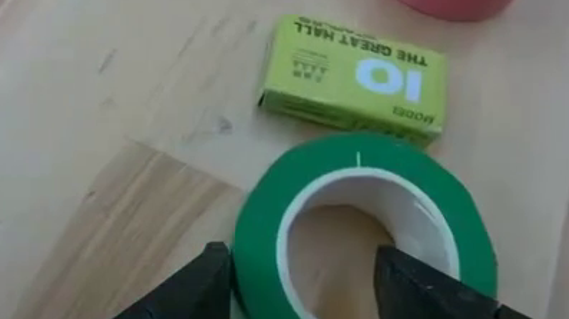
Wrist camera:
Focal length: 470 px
Checking the point at (27, 256) against the point at (56, 46), the farther from the camera turns out to be the point at (56, 46).
The point at (546, 96) lies at roughly 6.7 in from the camera.
Looking through the camera, the point at (298, 219) is about 5.0 in away.
The direct distance between the point at (96, 168) and the point at (27, 256) works out to 1.2 in.
From the lens, the point at (103, 180) is about 5.0 in away.
Between the point at (533, 193) and the point at (96, 168), the one lying at greater depth is the point at (533, 193).
